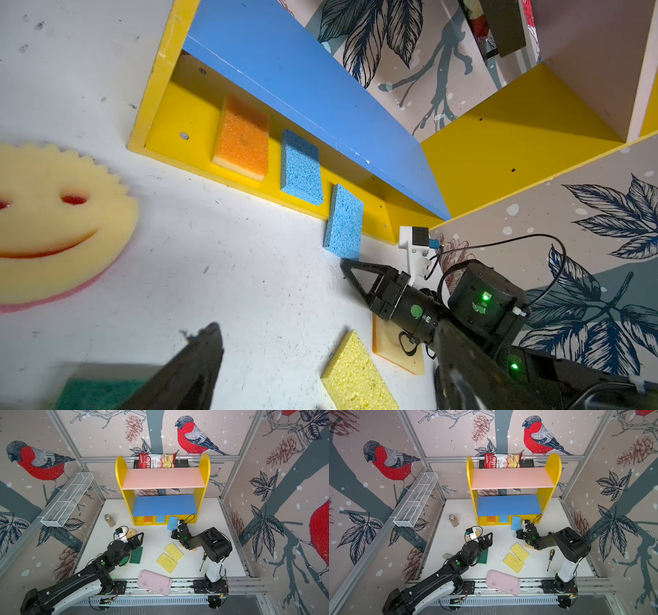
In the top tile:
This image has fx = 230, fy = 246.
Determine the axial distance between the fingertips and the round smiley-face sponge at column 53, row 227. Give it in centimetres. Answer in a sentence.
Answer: In the pointing direction, the distance still to close between the jaws and the round smiley-face sponge at column 53, row 227 is 7.0 cm.
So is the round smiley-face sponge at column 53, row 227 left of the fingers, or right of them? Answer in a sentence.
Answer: The lateral correction needed for the round smiley-face sponge at column 53, row 227 is to the left.
